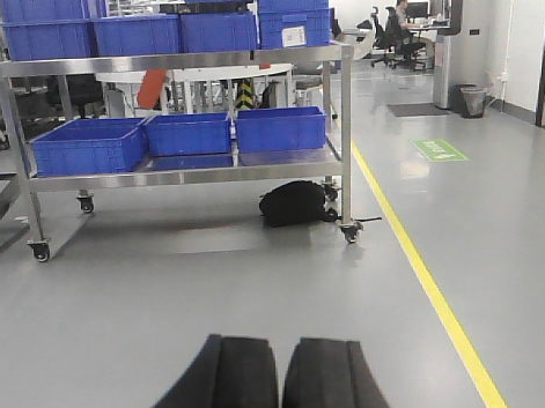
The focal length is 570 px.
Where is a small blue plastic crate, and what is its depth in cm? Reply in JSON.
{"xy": [85, 147], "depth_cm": 249.1}
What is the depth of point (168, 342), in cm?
191.1
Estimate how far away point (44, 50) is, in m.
2.301
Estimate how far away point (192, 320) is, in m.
2.037
